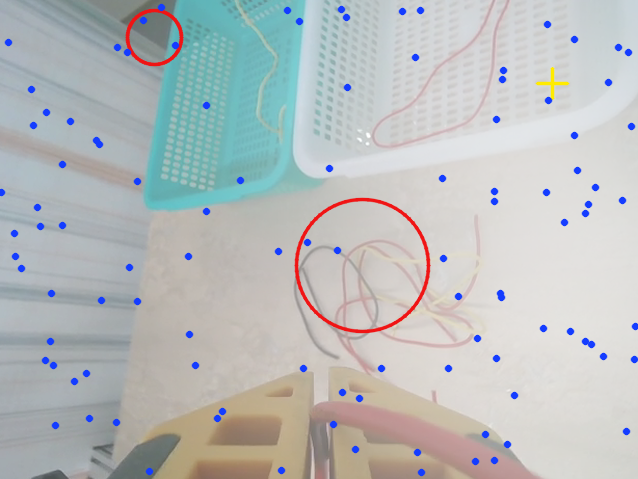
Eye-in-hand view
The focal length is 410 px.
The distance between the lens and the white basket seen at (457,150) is 28.6 centimetres.
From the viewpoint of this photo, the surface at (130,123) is 77.7 centimetres away.
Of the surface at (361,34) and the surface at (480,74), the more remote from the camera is the surface at (361,34).
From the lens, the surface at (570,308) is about 31.4 centimetres away.
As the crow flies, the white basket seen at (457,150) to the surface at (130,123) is 69.0 centimetres.
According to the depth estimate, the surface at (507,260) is 35.0 centimetres from the camera.
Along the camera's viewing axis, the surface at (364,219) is 44.9 centimetres out.
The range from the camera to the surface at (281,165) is 39.1 centimetres.
